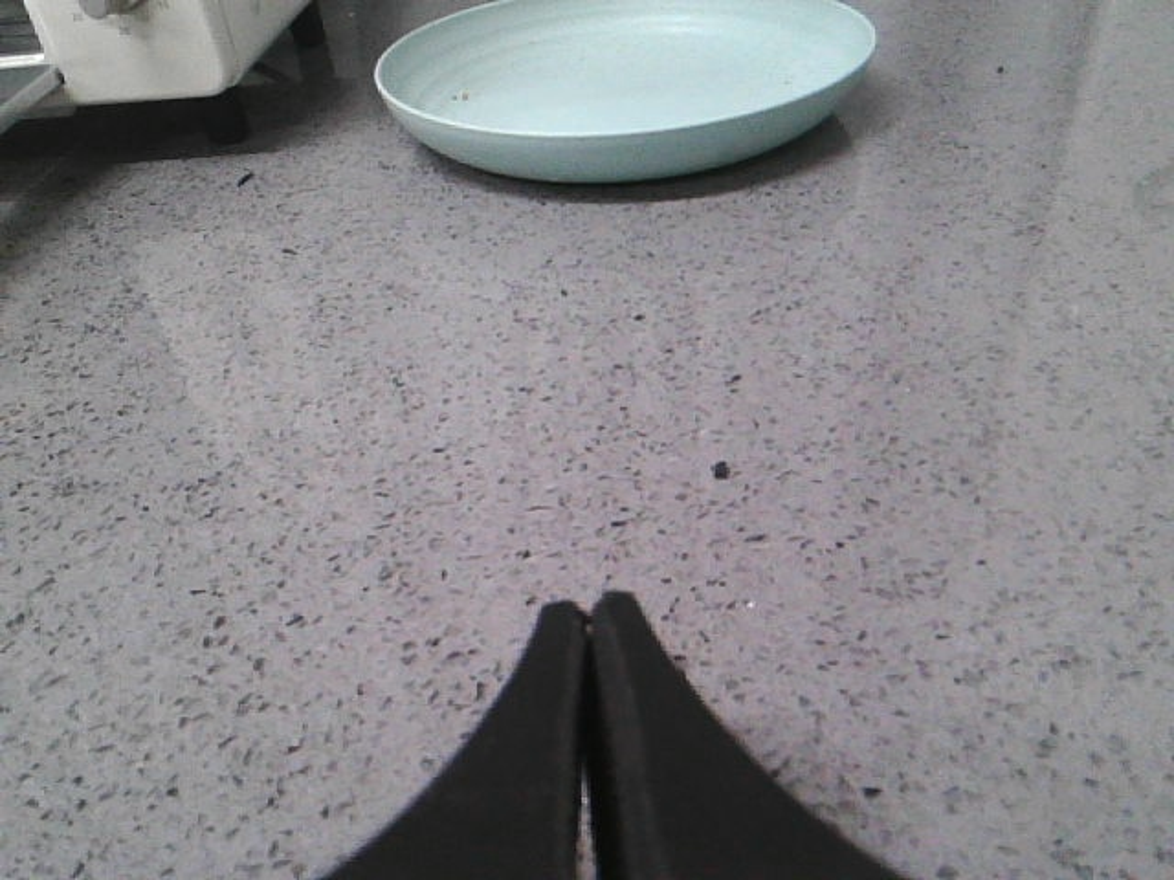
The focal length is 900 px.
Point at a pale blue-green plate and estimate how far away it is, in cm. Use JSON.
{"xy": [543, 90], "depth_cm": 40.3}
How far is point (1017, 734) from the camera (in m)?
0.146
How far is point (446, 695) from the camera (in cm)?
15.9
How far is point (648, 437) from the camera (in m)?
0.212
